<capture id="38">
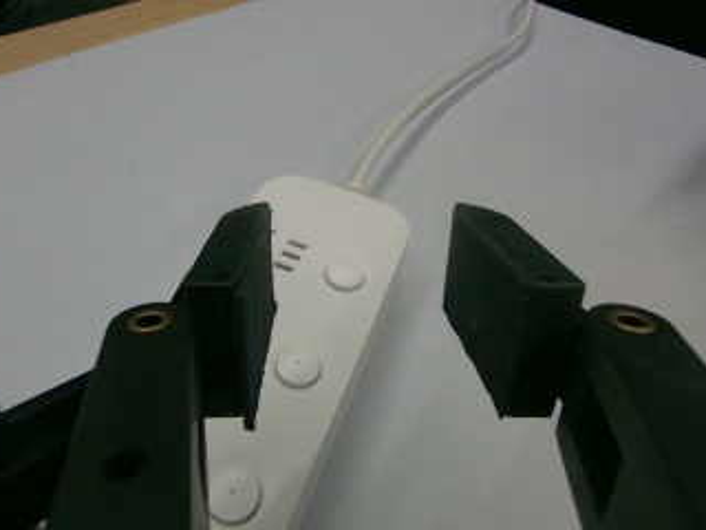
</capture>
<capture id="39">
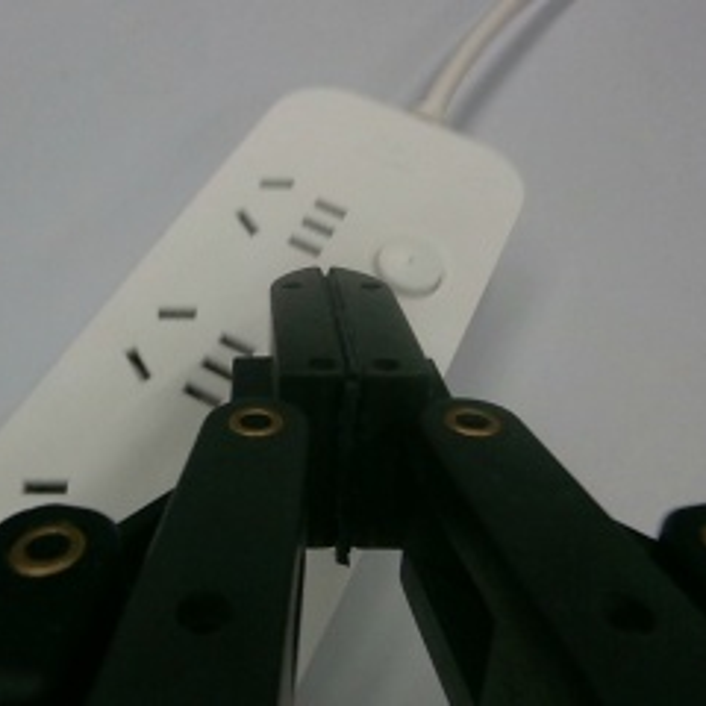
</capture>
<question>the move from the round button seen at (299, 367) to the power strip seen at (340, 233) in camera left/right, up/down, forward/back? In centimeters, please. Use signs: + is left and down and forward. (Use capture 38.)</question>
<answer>[-1.5, -4.6, +4.3]</answer>
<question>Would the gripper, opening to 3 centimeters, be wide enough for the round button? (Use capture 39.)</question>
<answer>Yes</answer>
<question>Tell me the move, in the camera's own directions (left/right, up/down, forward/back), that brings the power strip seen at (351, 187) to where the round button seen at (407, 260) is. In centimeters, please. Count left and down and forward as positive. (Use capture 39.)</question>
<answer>[-1.1, +1.9, -1.1]</answer>
